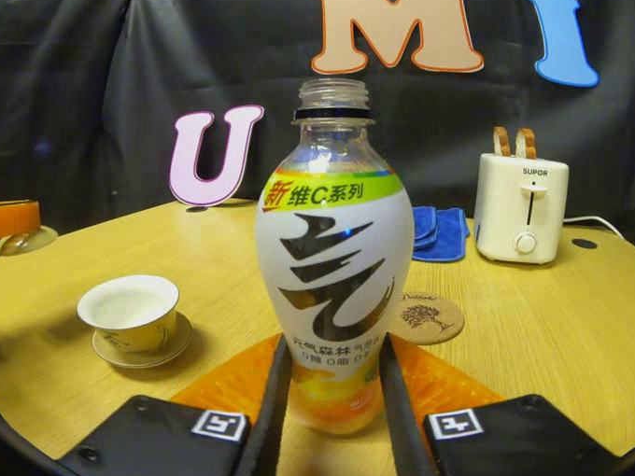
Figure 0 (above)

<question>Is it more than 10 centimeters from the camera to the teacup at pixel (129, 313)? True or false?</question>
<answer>true</answer>
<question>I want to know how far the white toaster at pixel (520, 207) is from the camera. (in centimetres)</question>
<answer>36.0 centimeters from the camera.</answer>
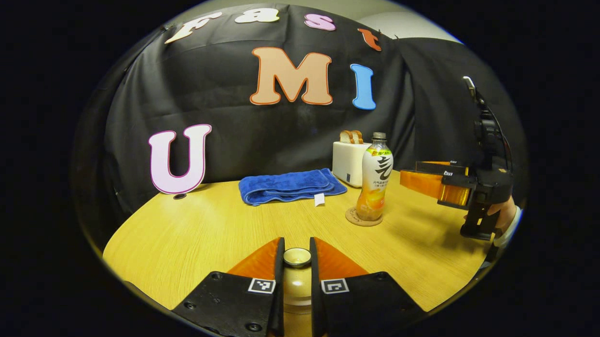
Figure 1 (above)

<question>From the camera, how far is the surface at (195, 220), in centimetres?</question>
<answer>Somewhere near 30.0 centimeters.</answer>
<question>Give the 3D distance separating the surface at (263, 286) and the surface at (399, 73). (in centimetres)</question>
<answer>Looks like 125.6 centimeters.</answer>
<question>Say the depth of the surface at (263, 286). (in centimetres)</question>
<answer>6.4 centimeters from the camera.</answer>
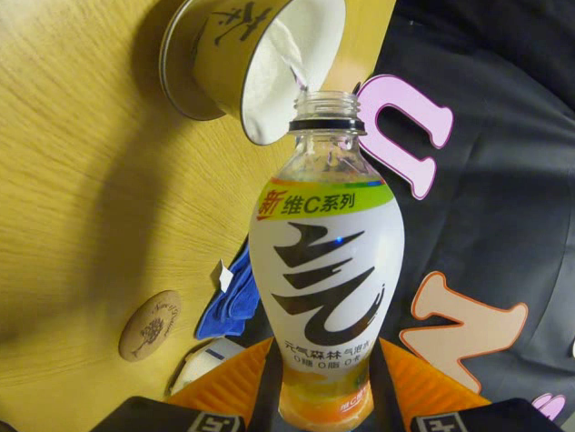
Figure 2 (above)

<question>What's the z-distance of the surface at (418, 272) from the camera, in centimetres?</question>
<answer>61.4 centimeters.</answer>
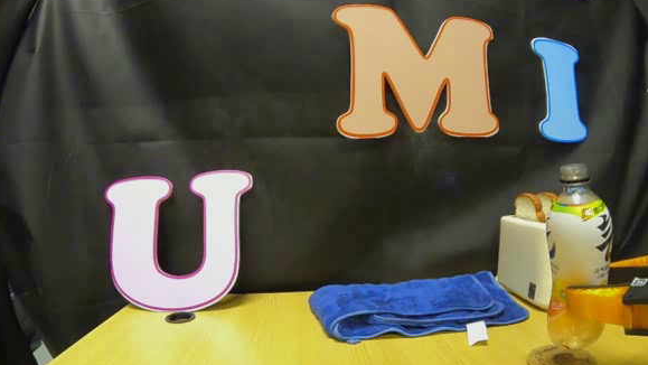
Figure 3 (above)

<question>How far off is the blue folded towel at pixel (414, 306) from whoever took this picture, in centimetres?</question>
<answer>Roughly 53.4 centimeters.</answer>
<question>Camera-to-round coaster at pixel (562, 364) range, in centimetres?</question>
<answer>Estimated at 31.1 centimeters.</answer>
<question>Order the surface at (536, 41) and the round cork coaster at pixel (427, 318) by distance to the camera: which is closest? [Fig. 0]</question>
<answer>Going with the round cork coaster at pixel (427, 318).</answer>
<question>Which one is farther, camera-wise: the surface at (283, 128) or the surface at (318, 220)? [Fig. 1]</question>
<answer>The surface at (283, 128).</answer>
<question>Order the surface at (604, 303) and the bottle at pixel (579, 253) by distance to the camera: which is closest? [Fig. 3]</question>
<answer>That's the surface at (604, 303).</answer>
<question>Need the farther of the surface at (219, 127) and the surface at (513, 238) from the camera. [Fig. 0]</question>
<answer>The surface at (219, 127), by depth.</answer>
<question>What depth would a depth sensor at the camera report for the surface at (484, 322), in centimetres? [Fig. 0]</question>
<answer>Approximately 26.9 centimeters.</answer>
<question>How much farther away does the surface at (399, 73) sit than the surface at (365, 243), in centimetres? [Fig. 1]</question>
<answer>The surface at (399, 73) sits 46.0 centimeters further back.</answer>
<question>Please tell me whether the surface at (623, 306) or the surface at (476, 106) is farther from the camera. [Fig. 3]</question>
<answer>It's the surface at (476, 106).</answer>
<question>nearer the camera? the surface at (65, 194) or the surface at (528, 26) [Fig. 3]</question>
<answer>The surface at (65, 194) is closer.</answer>
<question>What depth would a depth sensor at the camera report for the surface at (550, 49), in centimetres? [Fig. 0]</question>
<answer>Estimated at 37.5 centimeters.</answer>
